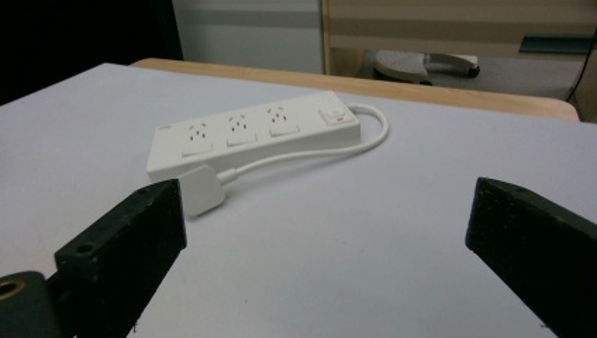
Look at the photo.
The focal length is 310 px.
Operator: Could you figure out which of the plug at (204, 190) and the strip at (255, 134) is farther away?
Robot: the strip
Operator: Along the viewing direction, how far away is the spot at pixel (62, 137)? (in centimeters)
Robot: 40.4 centimeters
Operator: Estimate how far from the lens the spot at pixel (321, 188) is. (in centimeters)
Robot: 27.6 centimeters
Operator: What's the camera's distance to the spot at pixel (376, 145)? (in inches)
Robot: 12.5 inches
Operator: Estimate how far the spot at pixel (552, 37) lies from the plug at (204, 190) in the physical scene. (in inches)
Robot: 56.1 inches
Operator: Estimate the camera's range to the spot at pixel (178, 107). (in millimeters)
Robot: 440 millimeters
